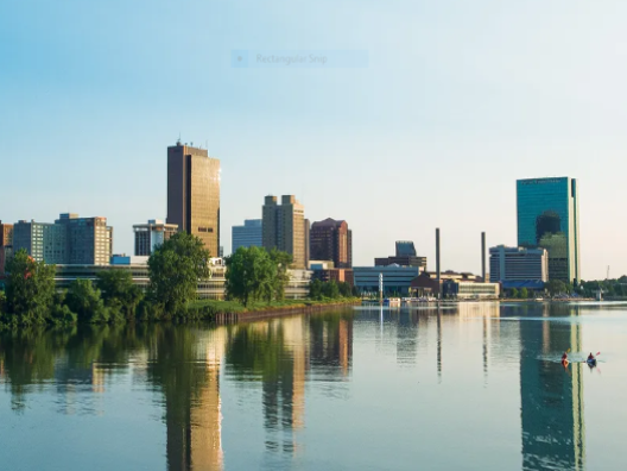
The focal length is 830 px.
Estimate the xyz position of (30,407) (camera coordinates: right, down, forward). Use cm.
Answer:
(-1692, 1025, 4908)

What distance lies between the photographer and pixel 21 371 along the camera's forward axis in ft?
217

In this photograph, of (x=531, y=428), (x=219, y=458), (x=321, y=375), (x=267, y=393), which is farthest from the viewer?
(x=321, y=375)

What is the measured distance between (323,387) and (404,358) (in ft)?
74.6

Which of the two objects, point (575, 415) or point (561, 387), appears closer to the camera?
point (575, 415)

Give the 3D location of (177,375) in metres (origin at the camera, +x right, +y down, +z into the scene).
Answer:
(-10.64, 10.91, 64.56)

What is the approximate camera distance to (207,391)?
55.5 metres

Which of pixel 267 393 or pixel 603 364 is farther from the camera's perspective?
pixel 603 364

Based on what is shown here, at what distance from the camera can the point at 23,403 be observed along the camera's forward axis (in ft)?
165

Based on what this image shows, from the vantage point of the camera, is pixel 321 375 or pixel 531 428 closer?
pixel 531 428

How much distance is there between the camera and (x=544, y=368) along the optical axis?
7198 cm

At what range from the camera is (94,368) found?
68.7 metres

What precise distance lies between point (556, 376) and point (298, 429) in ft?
101

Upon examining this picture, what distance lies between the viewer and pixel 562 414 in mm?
49147

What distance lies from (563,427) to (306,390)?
59.4ft

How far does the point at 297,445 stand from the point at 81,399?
61.9ft

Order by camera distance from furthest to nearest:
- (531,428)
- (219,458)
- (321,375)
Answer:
(321,375)
(531,428)
(219,458)

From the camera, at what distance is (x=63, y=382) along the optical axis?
196ft

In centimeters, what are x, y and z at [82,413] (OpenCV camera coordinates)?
(-1323, 1016, 4711)

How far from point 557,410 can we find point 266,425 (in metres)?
18.2

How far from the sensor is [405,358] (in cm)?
8001

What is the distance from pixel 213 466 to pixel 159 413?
12.6 m

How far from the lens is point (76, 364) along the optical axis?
71.6 meters
